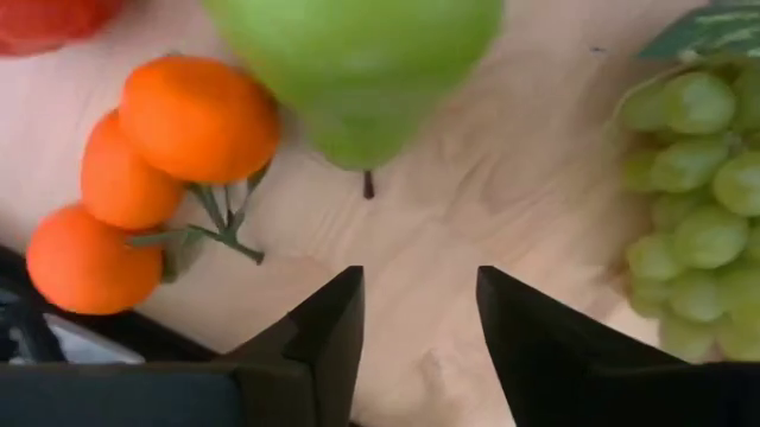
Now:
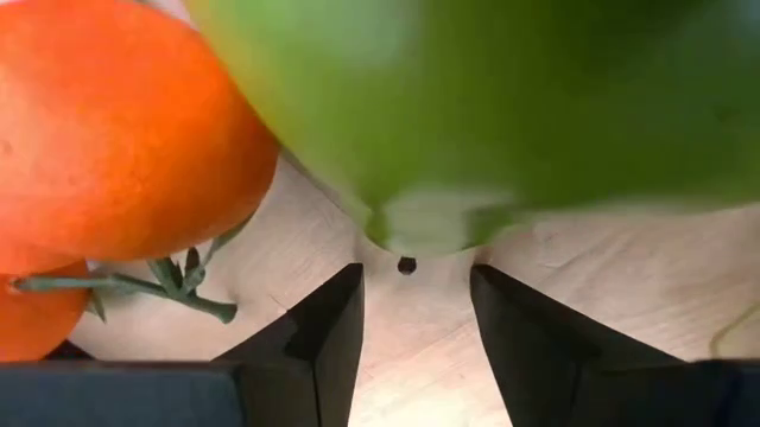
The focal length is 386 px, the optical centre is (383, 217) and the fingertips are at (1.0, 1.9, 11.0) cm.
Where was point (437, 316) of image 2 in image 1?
[399, 227]
